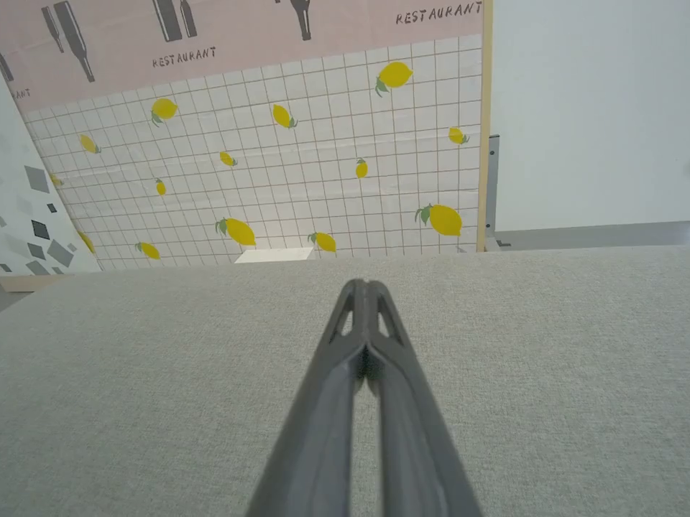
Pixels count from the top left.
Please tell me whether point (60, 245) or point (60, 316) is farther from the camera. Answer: point (60, 245)
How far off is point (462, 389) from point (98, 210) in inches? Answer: 49
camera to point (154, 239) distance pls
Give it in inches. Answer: 44
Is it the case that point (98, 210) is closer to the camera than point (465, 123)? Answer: No.
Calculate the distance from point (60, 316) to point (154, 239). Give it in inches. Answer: 29
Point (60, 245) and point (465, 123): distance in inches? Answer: 53
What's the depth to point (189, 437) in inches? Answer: 10
